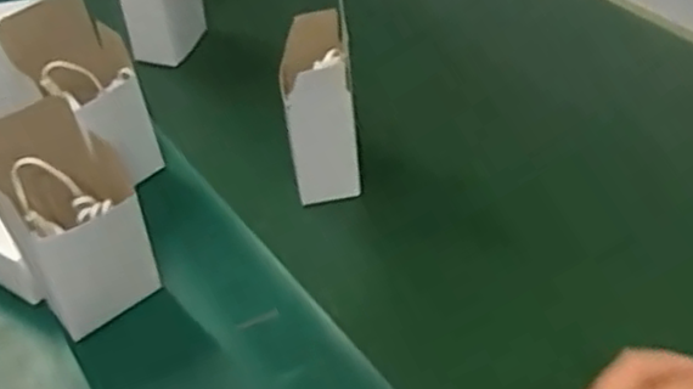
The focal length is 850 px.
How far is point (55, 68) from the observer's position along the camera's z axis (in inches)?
21.17

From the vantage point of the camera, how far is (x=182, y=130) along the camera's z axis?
0.721m

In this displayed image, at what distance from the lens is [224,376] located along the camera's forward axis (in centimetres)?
49.7

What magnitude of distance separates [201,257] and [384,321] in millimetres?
202

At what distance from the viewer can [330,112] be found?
0.564 metres

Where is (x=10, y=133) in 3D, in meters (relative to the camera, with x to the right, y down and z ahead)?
(-0.182, -0.033, 0.448)

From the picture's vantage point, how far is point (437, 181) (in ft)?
2.240

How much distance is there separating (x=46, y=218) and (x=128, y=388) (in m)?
0.111

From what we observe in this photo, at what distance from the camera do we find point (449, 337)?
713mm

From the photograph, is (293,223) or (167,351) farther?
(293,223)

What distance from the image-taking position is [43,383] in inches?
19.83

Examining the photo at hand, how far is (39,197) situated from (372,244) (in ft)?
0.986

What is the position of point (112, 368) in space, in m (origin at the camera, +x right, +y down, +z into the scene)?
(-0.141, 0.105, 0.507)

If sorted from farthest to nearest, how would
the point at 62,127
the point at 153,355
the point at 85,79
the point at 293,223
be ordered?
the point at 293,223, the point at 85,79, the point at 153,355, the point at 62,127

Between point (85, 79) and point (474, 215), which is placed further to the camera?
point (474, 215)

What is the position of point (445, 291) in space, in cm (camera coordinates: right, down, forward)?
(8.1, 7.9, 71.1)

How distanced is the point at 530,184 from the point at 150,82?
13.27 inches

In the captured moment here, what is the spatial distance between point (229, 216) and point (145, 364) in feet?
0.450

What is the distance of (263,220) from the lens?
690 mm

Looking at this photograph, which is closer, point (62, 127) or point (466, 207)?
point (62, 127)

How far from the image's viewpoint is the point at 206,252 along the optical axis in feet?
1.900

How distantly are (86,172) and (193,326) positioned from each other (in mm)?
116

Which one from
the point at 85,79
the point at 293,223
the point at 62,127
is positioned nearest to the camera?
the point at 62,127
